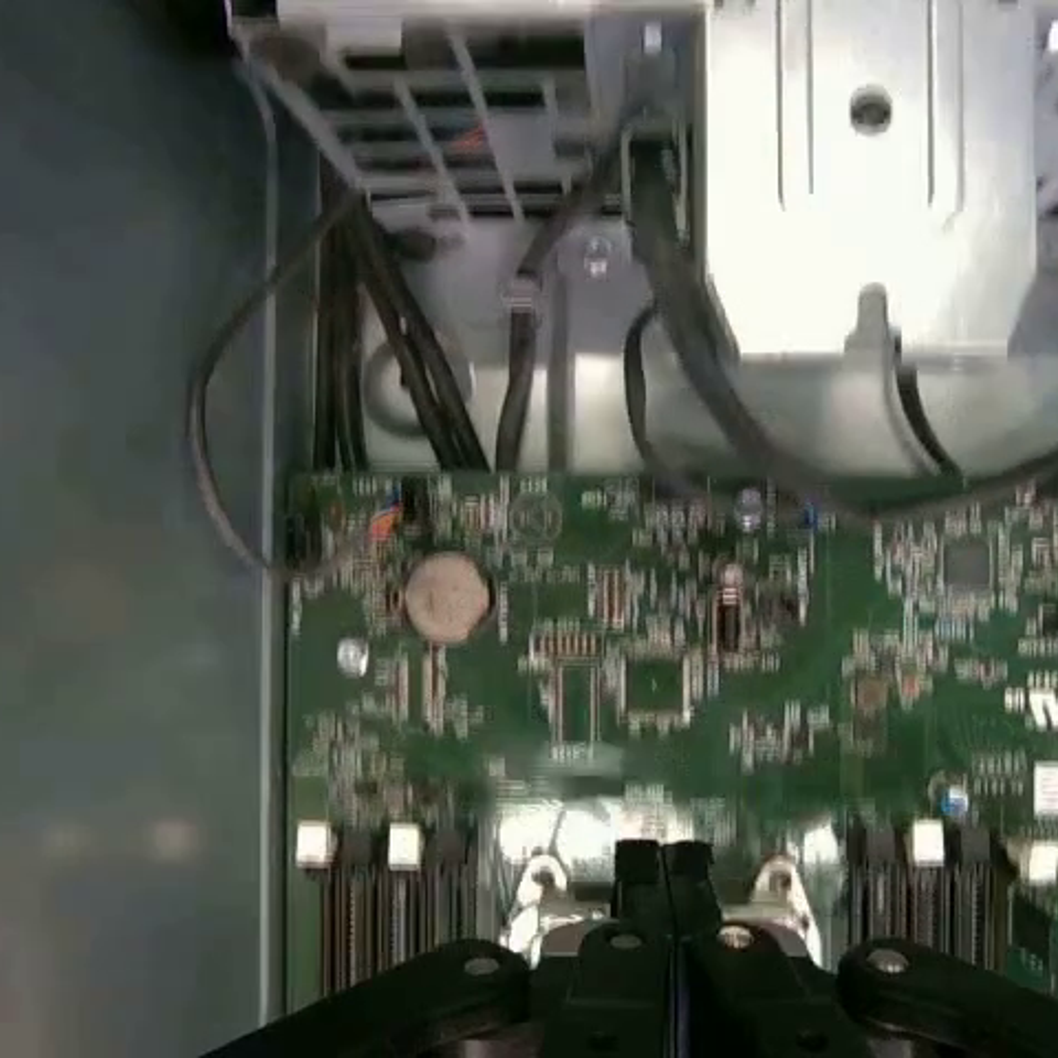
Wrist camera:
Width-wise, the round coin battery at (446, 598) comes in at 2.1 centimetres.
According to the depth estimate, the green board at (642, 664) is 20.8 centimetres from the camera.
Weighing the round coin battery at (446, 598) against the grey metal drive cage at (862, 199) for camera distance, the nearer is the grey metal drive cage.
